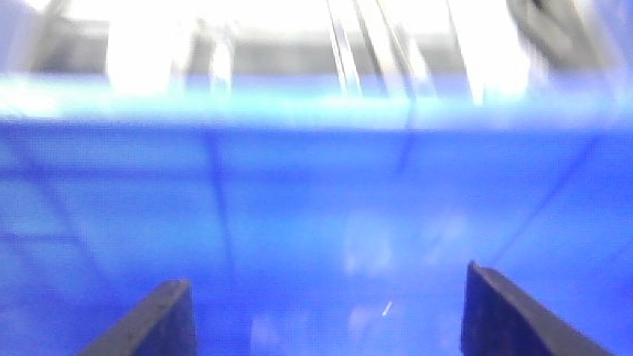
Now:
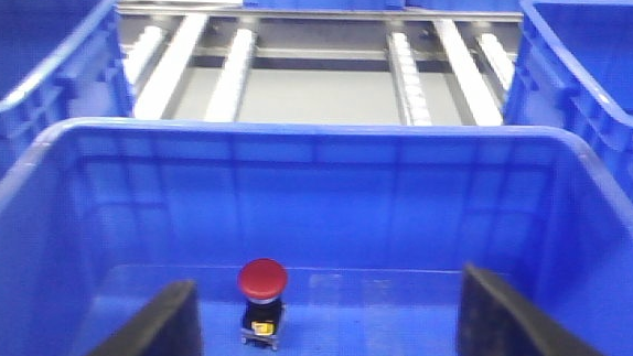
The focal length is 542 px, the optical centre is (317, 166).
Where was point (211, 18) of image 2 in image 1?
out of view
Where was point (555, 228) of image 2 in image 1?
out of view
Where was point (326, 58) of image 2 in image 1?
out of view
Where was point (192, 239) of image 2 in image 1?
[139, 275]
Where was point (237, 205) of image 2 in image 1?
[225, 233]
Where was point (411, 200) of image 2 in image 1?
[557, 218]
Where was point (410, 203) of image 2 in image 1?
[552, 222]
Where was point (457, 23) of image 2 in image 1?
out of view
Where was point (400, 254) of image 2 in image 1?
hidden
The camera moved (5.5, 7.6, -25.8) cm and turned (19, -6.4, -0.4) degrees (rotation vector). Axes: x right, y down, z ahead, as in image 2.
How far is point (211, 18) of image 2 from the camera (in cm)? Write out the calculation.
Same point in image 1: out of view, so can't triangulate
Depth: about 108.4 cm
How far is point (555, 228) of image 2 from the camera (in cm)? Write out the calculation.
Same point in image 1: out of view, so can't triangulate
Depth: about 45.5 cm
